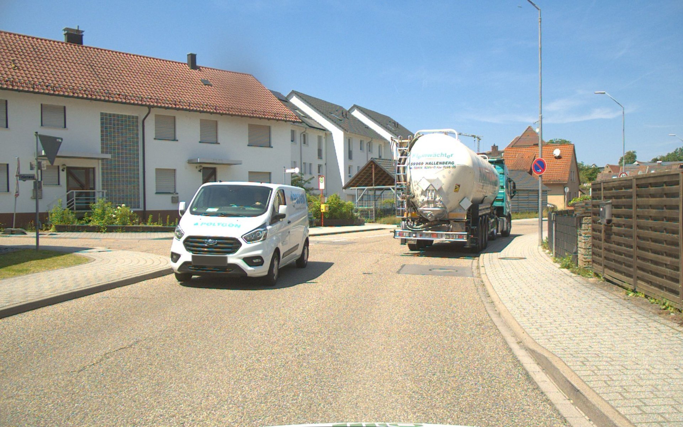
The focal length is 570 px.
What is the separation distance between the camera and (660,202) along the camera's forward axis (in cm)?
846

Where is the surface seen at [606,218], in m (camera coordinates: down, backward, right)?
(0.15, -10.76, 4.86)

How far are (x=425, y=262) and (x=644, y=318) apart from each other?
892 centimetres

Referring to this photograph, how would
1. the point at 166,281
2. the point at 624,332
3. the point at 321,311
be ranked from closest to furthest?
the point at 624,332
the point at 321,311
the point at 166,281

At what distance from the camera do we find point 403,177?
17968 mm

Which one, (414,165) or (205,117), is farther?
(205,117)

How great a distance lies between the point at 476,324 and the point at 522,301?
194cm

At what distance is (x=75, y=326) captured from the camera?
23.3 feet

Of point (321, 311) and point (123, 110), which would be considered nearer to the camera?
point (321, 311)

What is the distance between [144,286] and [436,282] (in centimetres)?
573

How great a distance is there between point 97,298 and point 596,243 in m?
9.62

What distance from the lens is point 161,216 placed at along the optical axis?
30.9m

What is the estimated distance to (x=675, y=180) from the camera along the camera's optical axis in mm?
7936

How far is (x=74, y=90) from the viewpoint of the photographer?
2751 centimetres

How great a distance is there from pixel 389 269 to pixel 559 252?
488 centimetres

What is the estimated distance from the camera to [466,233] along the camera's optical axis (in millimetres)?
17191

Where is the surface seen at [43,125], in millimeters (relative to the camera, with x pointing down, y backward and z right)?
(-3740, -26762, -14128)

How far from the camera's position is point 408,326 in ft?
24.6

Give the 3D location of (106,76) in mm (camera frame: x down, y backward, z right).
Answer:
(-6724, -30278, -12693)

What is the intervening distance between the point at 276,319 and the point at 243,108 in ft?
91.8

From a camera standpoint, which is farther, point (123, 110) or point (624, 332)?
point (123, 110)

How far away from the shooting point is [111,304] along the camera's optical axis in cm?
856

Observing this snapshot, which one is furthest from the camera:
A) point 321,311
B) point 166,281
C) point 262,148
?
point 262,148
